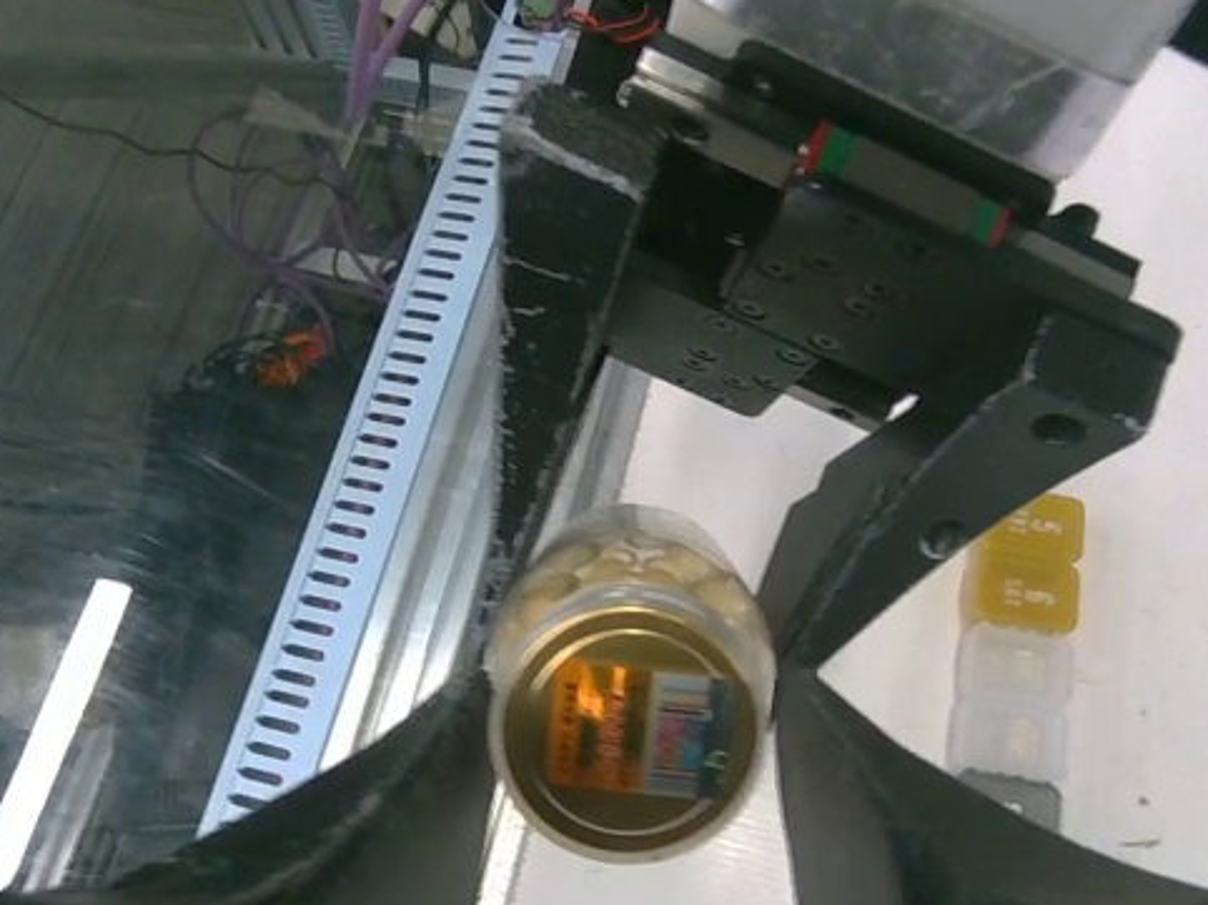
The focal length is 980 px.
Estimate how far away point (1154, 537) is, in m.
0.413
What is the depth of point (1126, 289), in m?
0.143
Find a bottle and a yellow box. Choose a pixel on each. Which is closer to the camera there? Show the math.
Bottle: at (630, 645), depth ≈ 13.7 cm
Yellow box: at (1013, 592), depth ≈ 38.2 cm
Compare the depths: 13.7 < 38.2
Answer: bottle
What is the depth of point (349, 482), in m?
0.428
